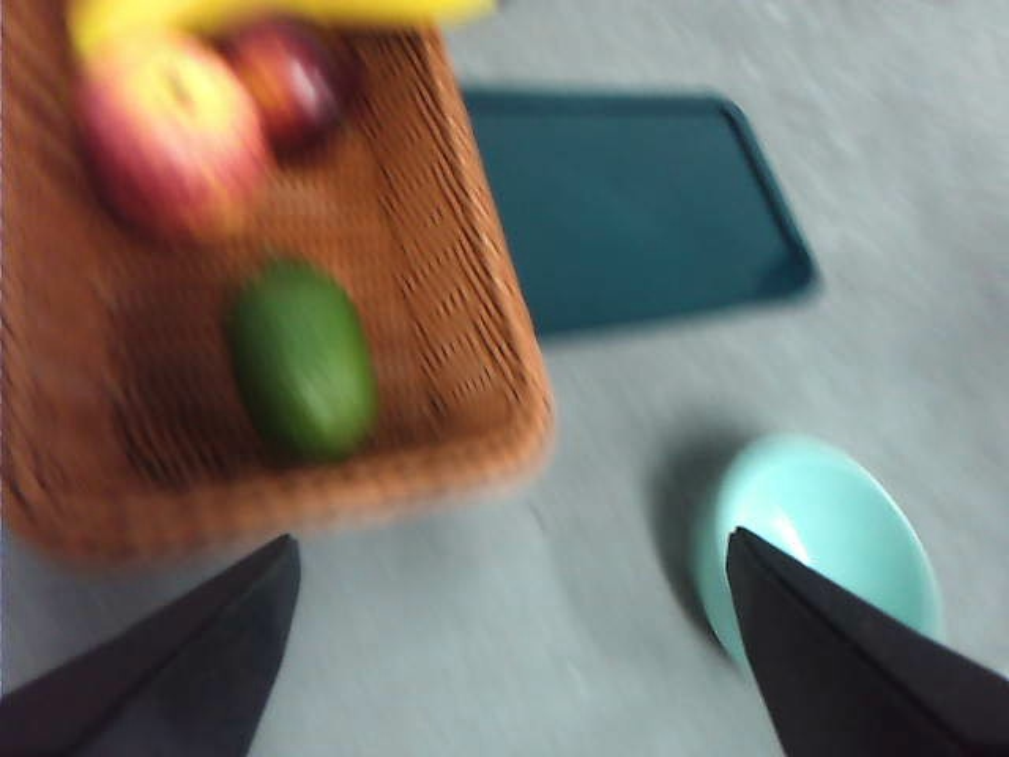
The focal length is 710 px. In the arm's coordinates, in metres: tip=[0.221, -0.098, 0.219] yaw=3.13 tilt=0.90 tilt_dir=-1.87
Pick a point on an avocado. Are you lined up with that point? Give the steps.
Avocado: pixel (301, 358)
Spot straight below the gripper: (352, 675)
Offset right in the picture ≈ -0.040 m
Offset up in the picture ≈ 0.103 m
Picture right, in the arm's axes = (cos(yaw), sin(yaw)) = (cos(3.13), sin(3.13)) = (-1.000, 0.012)
Picture up, in the arm's axes = (-sin(yaw), cos(yaw)) = (-0.012, -1.000)
Move = offset right · picture right + offset up · picture up = -0.040 · (-1.000, 0.012) + 0.103 · (-0.012, -1.000) = (0.039, -0.103) m
Goal = tip + move = (0.221, -0.098) + (0.039, -0.103) = (0.260, -0.201) m
Distance to move = √(0.039² + (-0.103)²) = 0.110 m
Lined up (within 0.02 m)? 0.110 ≥ 0.02, so no
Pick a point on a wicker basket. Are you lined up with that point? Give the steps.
Wicker basket: pixel (472, 314)
Spot straight below the gripper: (352, 675)
Offset right in the picture ≈ 0.029 m
Offset up in the picture ≈ 0.145 m
Picture right, in the arm's axes = (cos(yaw), sin(yaw)) = (cos(3.13), sin(3.13)) = (-1.000, 0.012)
Picture up, in the arm's axes = (-sin(yaw), cos(yaw)) = (-0.012, -1.000)
Move = offset right · picture right + offset up · picture up = 0.029 · (-1.000, 0.012) + 0.145 · (-0.012, -1.000) = (-0.031, -0.145) m
Goal = tip + move = (0.221, -0.098) + (-0.031, -0.145) = (0.190, -0.243) m
Distance to move = √((-0.031)² + (-0.145)²) = 0.148 m
Lined up (within 0.02 m)? 0.148 ≥ 0.02, so no
